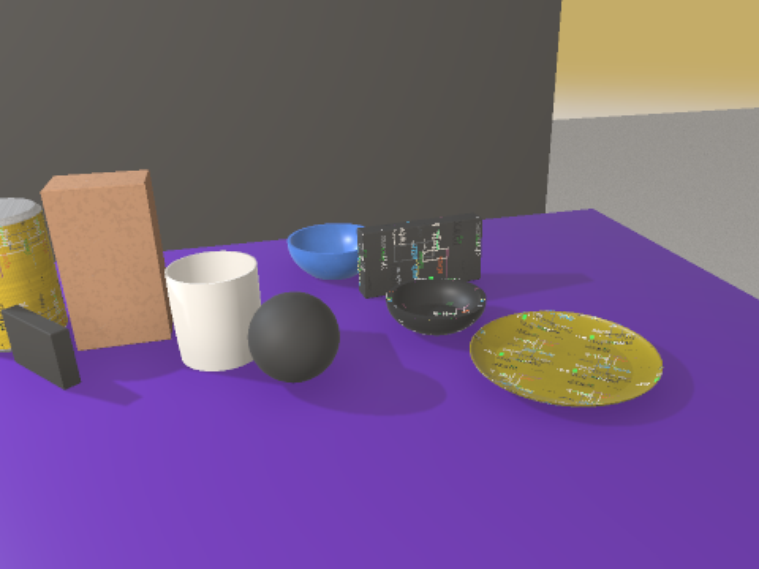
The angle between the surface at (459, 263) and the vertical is 0°.
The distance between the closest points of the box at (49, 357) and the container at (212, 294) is 71 millimeters.
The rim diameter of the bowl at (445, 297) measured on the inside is 77 millimeters.
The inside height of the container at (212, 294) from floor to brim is 71 millimeters.
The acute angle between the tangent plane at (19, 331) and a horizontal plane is 89°.
